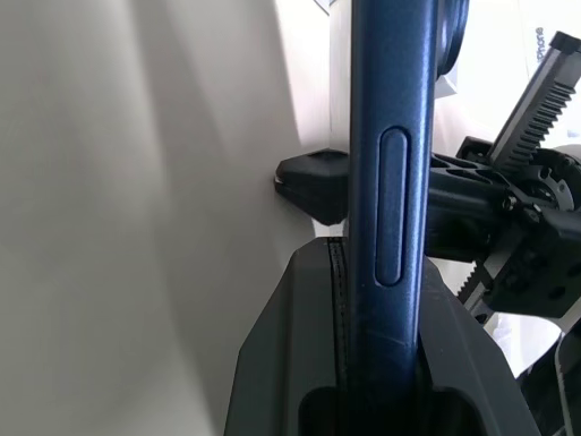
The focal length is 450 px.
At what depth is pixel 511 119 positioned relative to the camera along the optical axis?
0.485 feet

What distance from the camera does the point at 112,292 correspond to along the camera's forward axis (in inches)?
3.49

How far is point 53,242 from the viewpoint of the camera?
0.08 m

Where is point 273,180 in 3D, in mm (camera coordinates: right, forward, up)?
(-5, 126, 11)

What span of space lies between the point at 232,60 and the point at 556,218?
10.1cm

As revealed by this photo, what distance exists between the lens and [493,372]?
2.37 inches

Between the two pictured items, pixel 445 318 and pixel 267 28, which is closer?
pixel 445 318

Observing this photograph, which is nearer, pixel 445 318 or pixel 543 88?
pixel 445 318

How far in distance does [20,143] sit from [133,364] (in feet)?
0.15

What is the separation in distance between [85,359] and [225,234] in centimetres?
4.1

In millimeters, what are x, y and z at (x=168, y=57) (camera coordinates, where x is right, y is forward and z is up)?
(-29, 104, 38)

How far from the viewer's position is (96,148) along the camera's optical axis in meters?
0.09

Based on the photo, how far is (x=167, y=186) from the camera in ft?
0.33

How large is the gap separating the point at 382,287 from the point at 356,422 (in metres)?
0.02

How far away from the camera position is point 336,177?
0.399ft

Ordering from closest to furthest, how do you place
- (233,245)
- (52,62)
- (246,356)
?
(246,356)
(52,62)
(233,245)

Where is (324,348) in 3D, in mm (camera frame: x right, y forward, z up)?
(5, 63, -18)

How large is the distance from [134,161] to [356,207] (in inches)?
2.22

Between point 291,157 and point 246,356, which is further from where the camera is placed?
point 291,157

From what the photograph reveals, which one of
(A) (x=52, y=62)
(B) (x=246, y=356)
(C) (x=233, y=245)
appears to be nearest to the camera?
(B) (x=246, y=356)

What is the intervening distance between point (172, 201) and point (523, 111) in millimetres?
115

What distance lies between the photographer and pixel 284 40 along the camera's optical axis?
0.448 feet

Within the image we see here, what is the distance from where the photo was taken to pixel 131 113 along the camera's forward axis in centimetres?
9.6
